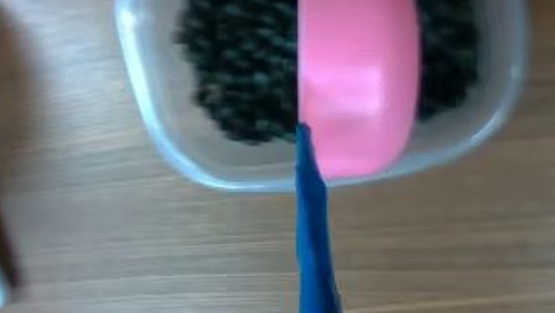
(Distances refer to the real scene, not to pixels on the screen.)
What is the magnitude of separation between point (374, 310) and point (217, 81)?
0.538 feet

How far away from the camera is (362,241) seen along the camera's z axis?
31.2cm

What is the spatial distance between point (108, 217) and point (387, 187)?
176mm

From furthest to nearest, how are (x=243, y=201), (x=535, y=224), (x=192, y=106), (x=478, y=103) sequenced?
(x=243, y=201) → (x=535, y=224) → (x=192, y=106) → (x=478, y=103)

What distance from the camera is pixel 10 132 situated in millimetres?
354

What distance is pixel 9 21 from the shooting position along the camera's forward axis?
1.101 ft

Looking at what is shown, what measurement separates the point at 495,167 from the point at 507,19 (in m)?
0.10

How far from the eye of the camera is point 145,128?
0.33 meters

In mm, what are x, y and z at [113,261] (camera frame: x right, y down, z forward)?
(-104, 68, 359)

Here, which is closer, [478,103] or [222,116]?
[478,103]

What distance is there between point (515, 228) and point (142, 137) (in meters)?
0.22

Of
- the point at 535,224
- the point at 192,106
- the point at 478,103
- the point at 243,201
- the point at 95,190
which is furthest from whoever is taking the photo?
the point at 95,190

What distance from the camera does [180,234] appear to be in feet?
1.12

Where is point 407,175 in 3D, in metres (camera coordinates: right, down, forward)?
(0.073, 0.011, 0.296)

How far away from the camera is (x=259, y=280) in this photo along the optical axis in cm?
33.5

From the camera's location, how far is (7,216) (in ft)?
1.22

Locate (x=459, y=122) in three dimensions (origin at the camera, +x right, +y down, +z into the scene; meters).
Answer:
(0.077, -0.014, 0.225)

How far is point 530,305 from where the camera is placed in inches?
11.63

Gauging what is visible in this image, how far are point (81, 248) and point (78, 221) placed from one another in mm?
19

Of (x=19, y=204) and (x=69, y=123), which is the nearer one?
(x=69, y=123)

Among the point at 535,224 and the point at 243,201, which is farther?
the point at 243,201

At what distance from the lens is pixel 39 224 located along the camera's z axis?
1.202ft

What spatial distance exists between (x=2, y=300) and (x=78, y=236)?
7.0 centimetres
